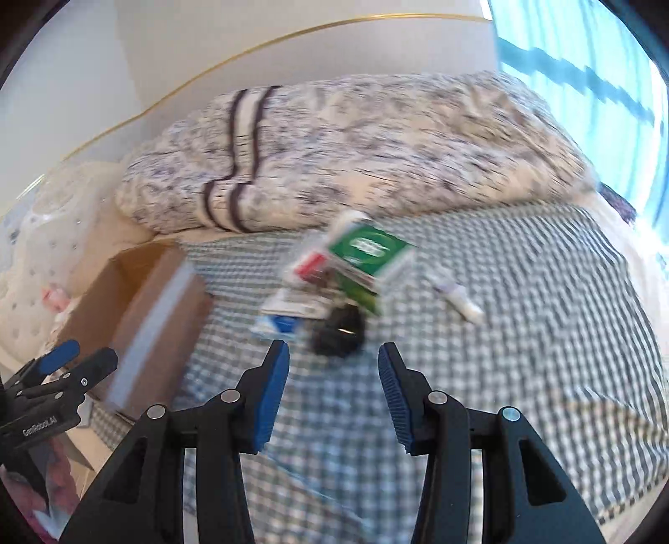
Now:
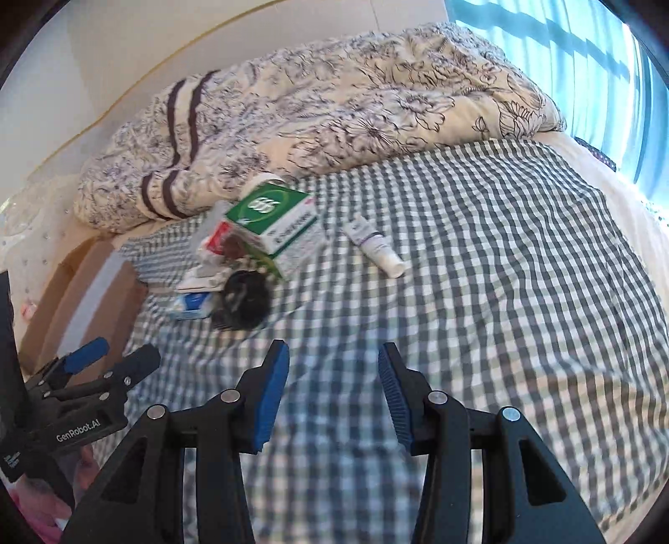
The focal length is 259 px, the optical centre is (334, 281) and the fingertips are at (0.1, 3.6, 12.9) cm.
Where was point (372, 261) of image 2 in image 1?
[455, 307]
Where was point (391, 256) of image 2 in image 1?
[472, 305]
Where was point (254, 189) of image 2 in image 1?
[352, 228]
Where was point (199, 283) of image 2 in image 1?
[291, 308]
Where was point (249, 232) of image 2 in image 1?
[359, 271]
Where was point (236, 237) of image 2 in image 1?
[334, 270]
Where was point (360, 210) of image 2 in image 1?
[438, 259]
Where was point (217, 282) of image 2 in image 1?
[313, 310]
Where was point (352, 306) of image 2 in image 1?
[440, 343]
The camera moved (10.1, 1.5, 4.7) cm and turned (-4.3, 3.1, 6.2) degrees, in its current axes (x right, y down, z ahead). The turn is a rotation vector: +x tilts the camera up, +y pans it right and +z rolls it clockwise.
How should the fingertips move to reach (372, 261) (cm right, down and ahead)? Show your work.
Match in image 1: (455, 307)
Lens distortion: too large to triangulate
Estimated depth ~ 28.1 cm
Right of the camera = (x - centre x) * depth / focal length = (372 - 334) * 28.1 / 259 = 4.1 cm
Down from the camera = (y - centre y) * depth / focal length = (261 - 281) * 28.1 / 259 = -2.2 cm
Offset = (right, down, depth) - fingertips = (4.1, -2.2, 28.1) - (0.1, 3.6, 12.9) = (4.0, -5.8, 15.2) cm
Between the fingers? no
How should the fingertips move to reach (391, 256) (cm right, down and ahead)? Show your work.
Match in image 1: (472, 305)
Lens distortion: too large to triangulate
Estimated depth ~ 26.1 cm
Right of the camera = (x - centre x) * depth / focal length = (391 - 334) * 26.1 / 259 = 5.7 cm
Down from the camera = (y - centre y) * depth / focal length = (256 - 281) * 26.1 / 259 = -2.5 cm
Offset = (right, down, depth) - fingertips = (5.7, -2.5, 26.1) - (0.1, 3.6, 12.9) = (5.6, -6.1, 13.2) cm
Between the fingers? no
